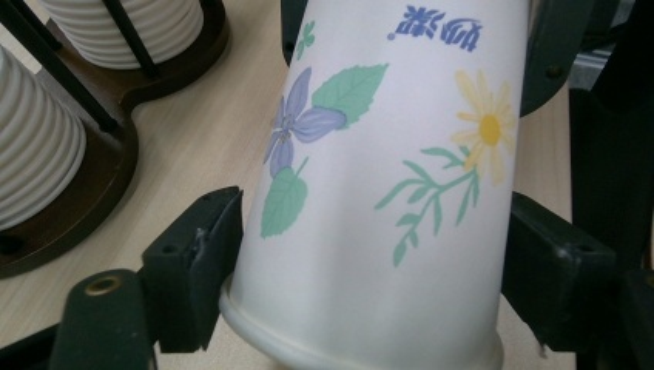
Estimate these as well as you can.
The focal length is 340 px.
Say how far the surface at (232, 148) is from the surface at (588, 198). 22.3 cm
Judge whether the surface at (11, 227) lies more than 9.1 cm away from the camera. (Y/N) Y
Checking: how far is the surface at (227, 124) from my camera right now? 18.0 cm
The surface at (588, 198) vs the surface at (392, 292): is the first one nearer the camera? (Y/N) N
